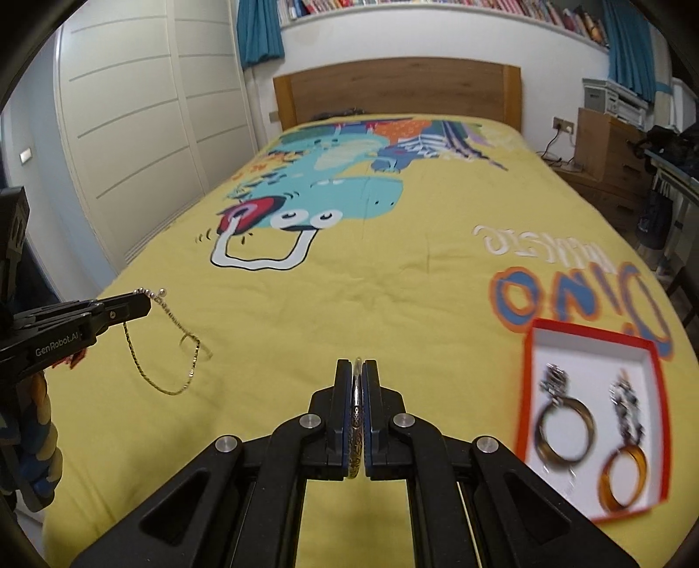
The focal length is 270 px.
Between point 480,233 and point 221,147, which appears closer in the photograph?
point 480,233

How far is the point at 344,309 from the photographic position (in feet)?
1.103

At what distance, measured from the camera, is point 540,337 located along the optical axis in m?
0.248

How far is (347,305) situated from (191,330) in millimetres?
237

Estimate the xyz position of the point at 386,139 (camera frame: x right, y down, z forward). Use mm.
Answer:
(141, -719, 1061)

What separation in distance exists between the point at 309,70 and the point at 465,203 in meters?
1.537

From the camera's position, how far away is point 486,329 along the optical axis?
28.2 cm

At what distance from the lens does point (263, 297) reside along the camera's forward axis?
37.5cm

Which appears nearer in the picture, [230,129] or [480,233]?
[480,233]

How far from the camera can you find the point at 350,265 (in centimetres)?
39.9

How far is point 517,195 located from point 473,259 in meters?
0.362

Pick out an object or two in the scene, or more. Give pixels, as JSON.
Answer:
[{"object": "red tray", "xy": [658, 385]}, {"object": "bead chain", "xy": [175, 350]}]

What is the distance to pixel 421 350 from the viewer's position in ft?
0.906

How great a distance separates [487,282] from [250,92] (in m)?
2.061

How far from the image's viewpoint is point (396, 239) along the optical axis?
43.4cm

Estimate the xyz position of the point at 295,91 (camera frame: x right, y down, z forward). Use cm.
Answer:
(-39.5, -136.7, 136.3)

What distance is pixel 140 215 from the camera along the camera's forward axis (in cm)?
90.7
